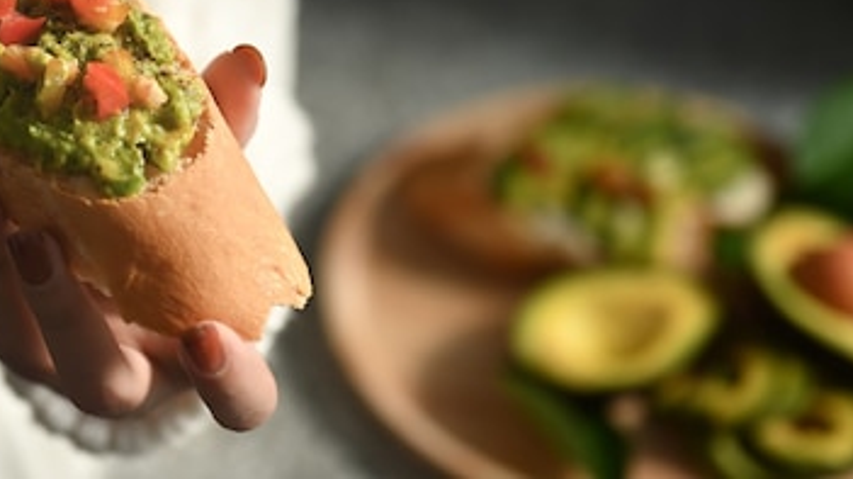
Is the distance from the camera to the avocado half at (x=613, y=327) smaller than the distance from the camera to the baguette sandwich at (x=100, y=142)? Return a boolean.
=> false
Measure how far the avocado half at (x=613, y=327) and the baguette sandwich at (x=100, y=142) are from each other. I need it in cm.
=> 46.9cm
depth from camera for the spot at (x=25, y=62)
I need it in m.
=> 0.610m
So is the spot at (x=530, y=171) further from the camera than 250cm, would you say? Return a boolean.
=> false
